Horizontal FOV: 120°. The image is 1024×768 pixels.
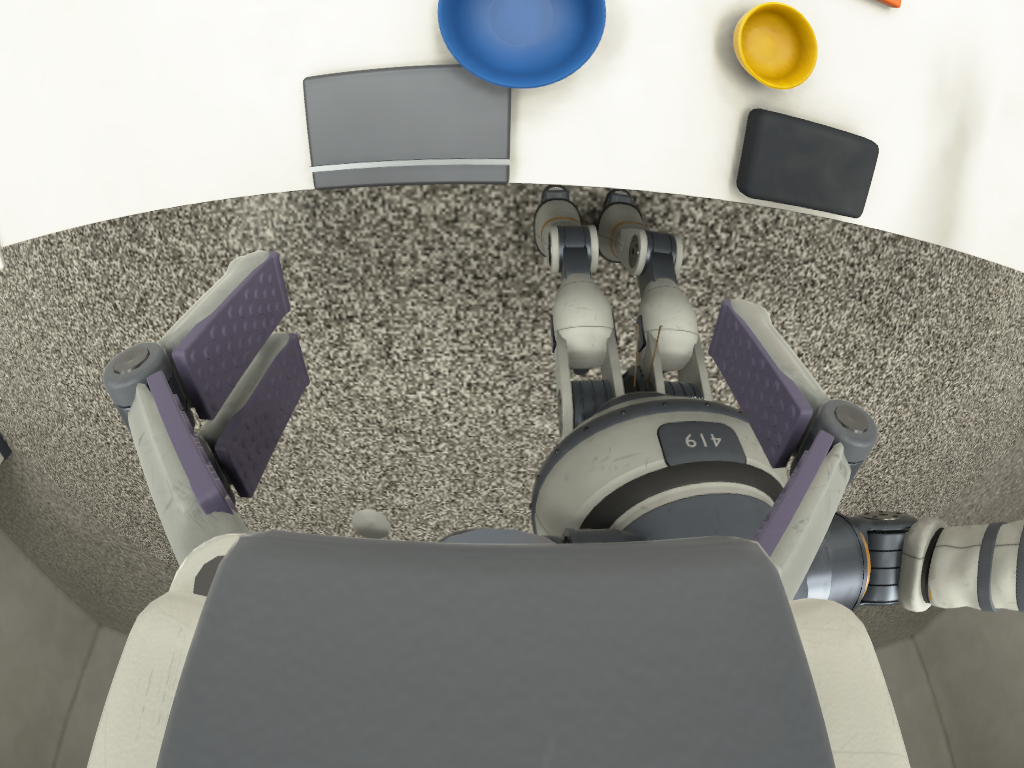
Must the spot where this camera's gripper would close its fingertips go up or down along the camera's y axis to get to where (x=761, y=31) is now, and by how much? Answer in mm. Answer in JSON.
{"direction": "up", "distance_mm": 233}

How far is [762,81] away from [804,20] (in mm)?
60

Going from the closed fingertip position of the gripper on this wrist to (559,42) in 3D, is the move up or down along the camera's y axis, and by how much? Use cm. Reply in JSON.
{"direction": "up", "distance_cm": 20.7}

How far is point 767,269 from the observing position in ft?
4.37

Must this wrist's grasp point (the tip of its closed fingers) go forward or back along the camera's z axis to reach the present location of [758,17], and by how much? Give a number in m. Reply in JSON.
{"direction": "forward", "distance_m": 0.112}

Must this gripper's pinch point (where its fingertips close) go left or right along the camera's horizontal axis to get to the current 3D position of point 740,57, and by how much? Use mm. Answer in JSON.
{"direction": "right", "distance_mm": 154}

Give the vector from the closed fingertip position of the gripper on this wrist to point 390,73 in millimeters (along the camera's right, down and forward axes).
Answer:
(-81, -194, 149)

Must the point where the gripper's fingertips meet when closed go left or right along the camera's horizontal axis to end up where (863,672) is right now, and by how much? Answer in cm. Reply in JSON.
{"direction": "right", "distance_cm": 3.6}

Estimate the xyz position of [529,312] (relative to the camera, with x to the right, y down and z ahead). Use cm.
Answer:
(5.2, -21.3, 144.6)

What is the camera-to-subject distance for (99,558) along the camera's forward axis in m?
2.73

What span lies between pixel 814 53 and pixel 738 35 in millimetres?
61

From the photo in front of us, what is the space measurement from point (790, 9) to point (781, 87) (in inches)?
2.32

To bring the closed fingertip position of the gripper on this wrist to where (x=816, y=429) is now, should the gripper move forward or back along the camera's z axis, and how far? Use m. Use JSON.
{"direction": "back", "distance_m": 0.042}

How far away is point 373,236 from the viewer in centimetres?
128.7

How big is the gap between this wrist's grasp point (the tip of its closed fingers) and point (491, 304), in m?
1.32

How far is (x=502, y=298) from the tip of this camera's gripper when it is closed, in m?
1.31

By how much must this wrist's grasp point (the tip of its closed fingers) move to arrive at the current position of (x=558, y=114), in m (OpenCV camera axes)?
(0.035, -0.173, 0.178)

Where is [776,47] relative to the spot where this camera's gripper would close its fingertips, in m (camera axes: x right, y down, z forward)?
(0.193, -0.226, 0.127)

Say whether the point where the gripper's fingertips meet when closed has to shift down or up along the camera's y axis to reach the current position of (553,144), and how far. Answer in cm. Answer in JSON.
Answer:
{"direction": "up", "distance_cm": 15.5}

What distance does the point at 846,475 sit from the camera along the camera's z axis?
8.2 cm
